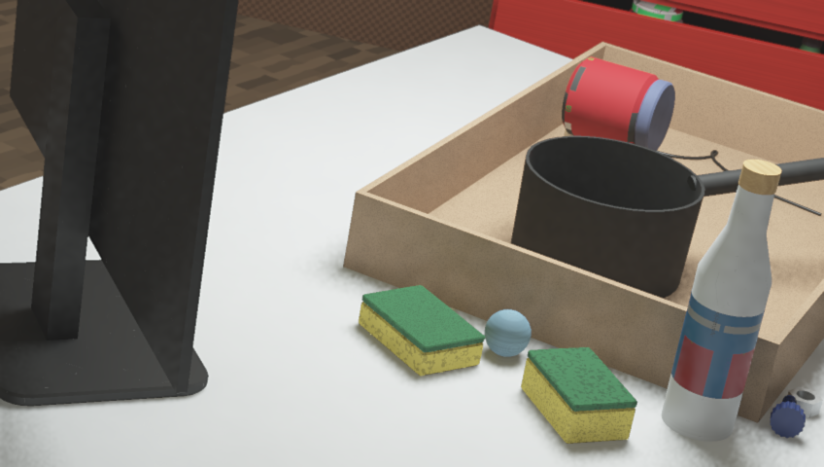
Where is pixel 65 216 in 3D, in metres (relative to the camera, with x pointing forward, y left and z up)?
(1.496, 0.266, 0.013)

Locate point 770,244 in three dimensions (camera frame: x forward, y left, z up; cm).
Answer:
(196.8, -36.2, -1.1)

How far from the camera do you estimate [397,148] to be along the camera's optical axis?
204.8 centimetres

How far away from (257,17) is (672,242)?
2.787 metres

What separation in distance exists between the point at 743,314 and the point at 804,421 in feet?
0.416

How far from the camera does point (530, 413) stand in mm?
1579

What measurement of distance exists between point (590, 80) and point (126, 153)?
70.2 cm

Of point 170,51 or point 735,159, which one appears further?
point 735,159

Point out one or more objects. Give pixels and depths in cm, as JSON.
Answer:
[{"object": "bolt", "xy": [787, 417], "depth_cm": 160.4}, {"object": "nut", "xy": [807, 401], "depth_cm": 164.7}]

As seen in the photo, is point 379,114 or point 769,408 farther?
point 379,114

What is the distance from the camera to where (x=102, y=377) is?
1.499m

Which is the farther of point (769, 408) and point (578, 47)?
point (578, 47)

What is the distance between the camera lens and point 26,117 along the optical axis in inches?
66.56

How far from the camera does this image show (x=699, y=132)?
2214 millimetres

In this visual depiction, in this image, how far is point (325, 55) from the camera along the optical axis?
430.5 centimetres

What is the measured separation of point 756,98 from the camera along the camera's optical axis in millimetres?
2170

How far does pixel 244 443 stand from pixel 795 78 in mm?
1576

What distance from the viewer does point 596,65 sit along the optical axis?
2002 millimetres
